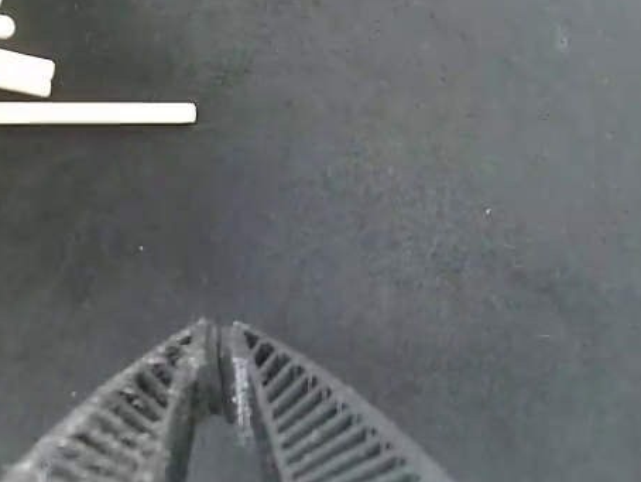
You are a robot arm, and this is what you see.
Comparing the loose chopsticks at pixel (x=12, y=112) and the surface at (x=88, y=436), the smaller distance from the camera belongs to the surface at (x=88, y=436).
